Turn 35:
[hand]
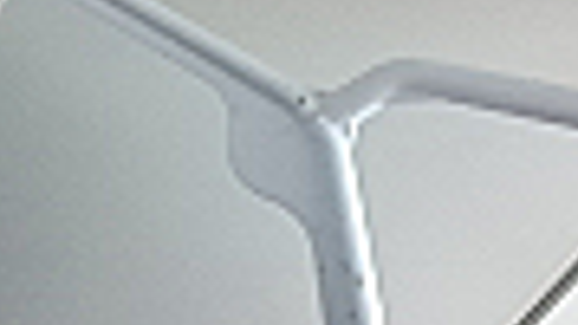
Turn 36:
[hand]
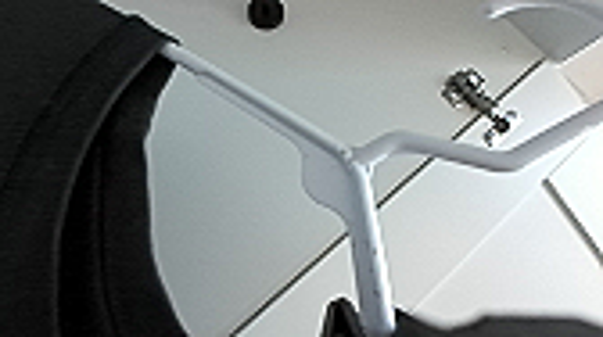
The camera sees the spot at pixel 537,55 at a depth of 36 cm.
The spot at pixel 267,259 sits 33 cm from the camera.
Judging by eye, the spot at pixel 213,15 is 36 cm from the camera.
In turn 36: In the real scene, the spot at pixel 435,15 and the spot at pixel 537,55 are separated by 12 cm, point to point.
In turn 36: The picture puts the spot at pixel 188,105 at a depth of 34 cm.
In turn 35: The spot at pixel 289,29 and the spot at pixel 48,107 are 13 cm apart.
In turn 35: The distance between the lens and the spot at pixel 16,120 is 28 cm.
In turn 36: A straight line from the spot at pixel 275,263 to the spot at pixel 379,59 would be 24 cm long.
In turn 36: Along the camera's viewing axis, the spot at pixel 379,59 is 35 cm out.
